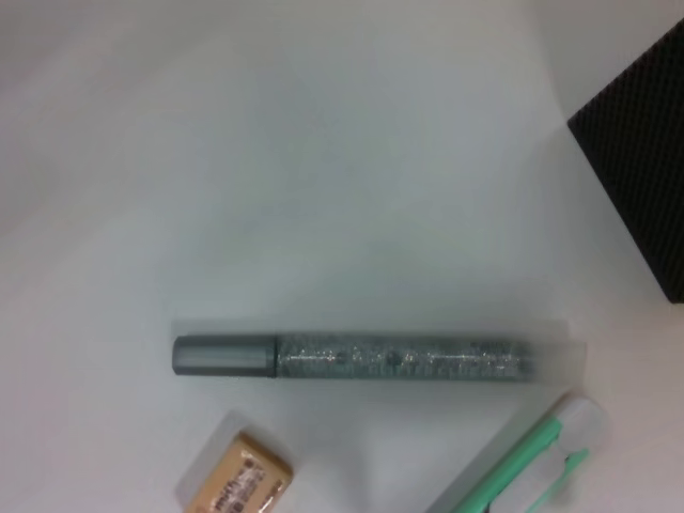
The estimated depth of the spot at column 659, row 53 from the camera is 159mm.
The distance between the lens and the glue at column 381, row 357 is 205mm.
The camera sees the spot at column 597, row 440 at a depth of 204mm.
